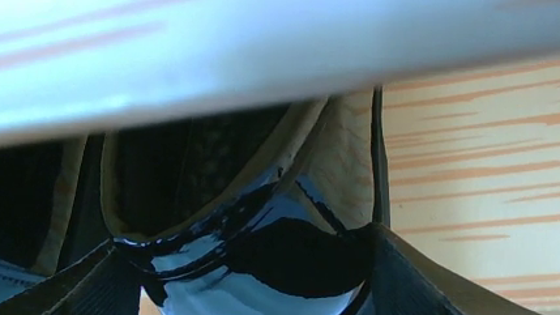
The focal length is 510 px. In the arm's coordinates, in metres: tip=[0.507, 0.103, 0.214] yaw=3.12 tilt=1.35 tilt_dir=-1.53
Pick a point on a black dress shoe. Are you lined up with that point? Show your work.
Black dress shoe: pixel (240, 289)
Spot straight below the gripper: (255, 237)
Gap right in the picture ~ 0.002 m
Gap up in the picture ~ -0.021 m
Picture right, in the arm's axes = (cos(yaw), sin(yaw)) = (cos(3.12), sin(3.12)) = (-1.000, 0.022)
Picture up, in the arm's axes = (-sin(yaw), cos(yaw)) = (-0.022, -1.000)
Move = gap right * picture right + gap up * picture up = 0.002 * (-1.000, 0.022) + (-0.021) * (-0.022, -1.000) = (-0.002, 0.021) m
New position = tip + move = (0.507, 0.103) + (-0.002, 0.021) = (0.505, 0.124) m
Distance to move = sqrt((-0.002)**2 + 0.021**2) = 0.021 m
Lined up (within 0.02 m)? 0.021 >= 0.02, so no
